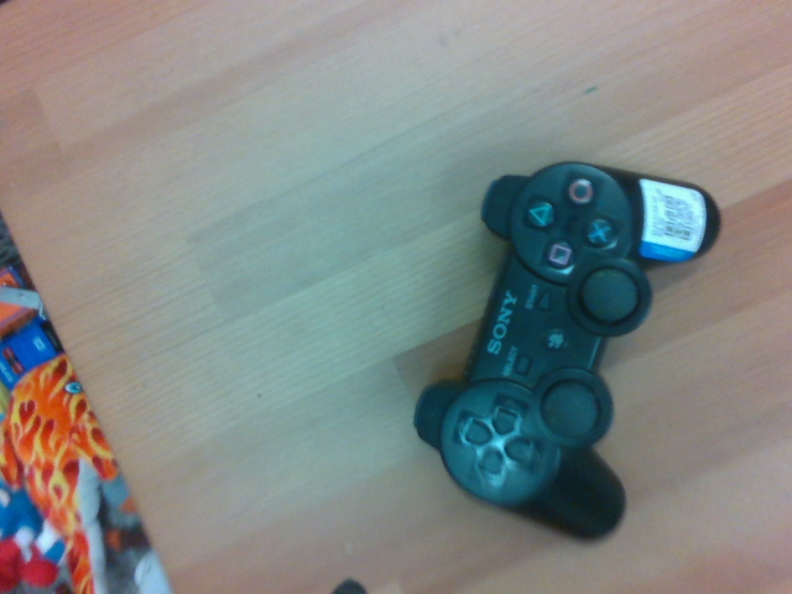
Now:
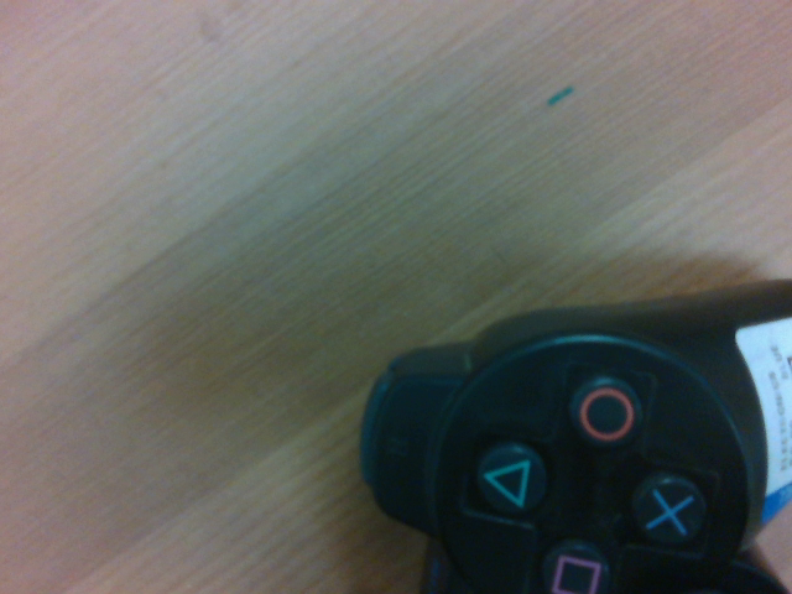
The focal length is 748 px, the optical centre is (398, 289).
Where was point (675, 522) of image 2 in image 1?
[601, 236]
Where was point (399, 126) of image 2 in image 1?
[517, 92]
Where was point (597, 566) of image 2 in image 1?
[569, 250]
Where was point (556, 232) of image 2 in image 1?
[581, 149]
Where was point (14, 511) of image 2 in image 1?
[321, 234]
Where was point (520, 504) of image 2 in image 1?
[543, 223]
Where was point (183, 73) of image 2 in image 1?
[432, 58]
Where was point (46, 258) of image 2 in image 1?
[360, 125]
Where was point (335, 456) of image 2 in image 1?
[463, 236]
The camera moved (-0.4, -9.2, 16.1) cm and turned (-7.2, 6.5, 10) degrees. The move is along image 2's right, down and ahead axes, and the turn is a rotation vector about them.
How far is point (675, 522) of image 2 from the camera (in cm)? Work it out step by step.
Match in image 1: (601, 236)
Lens distortion: small
Without the rotation = (601, 236) rotated by (7.2, -6.5, -10) degrees = (495, 116)
Shift in y = 116 − 522 = -406 px
Pixels from centre = 116 − 289 = -173 px
Depth = (focal length × move down − pixels from centre × move ahead) ÷ shift = (748 × (-9.2) − (-173) × 16.1) ÷ (-406) = (-6881.6 − (-2785.3)) ÷ (-406) = -4096.3 ÷ (-406) = 10.1 cm
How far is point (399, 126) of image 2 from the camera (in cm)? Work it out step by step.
Match in image 1: (517, 92)
Lens distortion: small
Without the rotation = (517, 92) rotated by (7.2, -6.5, -10) degrees = (389, -21)
Shift in y = -21 − 126 = -147 px
Pixels from centre = -21 − 289 = -310 px
Depth = (focal length × move down − pixels from centre × move ahead) ÷ shift = (748 × (-9.2) − (-310) × 16.1) ÷ (-147) = (-6881.6 − (-4991)) ÷ (-147) = -1890.6 ÷ (-147) = 12.9 cm
